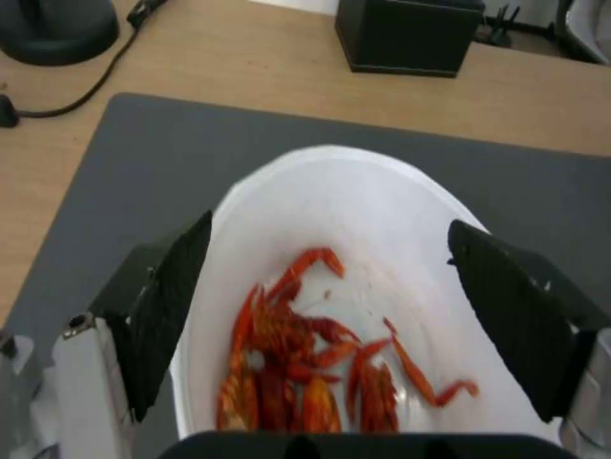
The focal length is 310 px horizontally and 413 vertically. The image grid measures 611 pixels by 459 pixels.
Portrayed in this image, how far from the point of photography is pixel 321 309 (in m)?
0.284

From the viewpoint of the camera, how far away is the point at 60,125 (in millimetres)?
361

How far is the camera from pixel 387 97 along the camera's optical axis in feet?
1.588

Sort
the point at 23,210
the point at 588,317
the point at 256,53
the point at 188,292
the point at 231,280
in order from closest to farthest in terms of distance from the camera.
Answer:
the point at 588,317 → the point at 188,292 → the point at 231,280 → the point at 23,210 → the point at 256,53

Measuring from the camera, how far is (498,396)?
0.717 ft

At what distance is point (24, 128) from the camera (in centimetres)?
35.1

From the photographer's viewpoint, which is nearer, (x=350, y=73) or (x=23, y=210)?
(x=23, y=210)

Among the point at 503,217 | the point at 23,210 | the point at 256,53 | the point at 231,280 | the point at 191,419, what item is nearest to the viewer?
the point at 191,419

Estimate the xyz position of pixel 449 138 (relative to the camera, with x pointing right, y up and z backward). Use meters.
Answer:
(0.208, 0.100, -0.449)

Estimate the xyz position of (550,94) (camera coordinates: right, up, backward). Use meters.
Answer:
(0.465, 0.193, -0.584)

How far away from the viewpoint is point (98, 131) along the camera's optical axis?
363mm

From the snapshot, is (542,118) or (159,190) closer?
(159,190)

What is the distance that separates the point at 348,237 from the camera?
0.948ft

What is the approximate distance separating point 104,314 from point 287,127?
1.159 ft

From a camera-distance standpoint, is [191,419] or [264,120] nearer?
[191,419]

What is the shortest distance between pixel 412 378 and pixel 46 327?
0.304 metres

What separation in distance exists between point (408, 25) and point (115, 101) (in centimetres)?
42.3

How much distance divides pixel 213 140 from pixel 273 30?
249 millimetres

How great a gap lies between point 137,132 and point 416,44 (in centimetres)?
42.0

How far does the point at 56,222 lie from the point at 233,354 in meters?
0.214

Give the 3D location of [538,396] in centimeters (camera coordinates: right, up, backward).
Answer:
(6.3, -3.4, -8.3)

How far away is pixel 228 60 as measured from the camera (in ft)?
1.561

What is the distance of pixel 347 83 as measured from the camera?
490mm
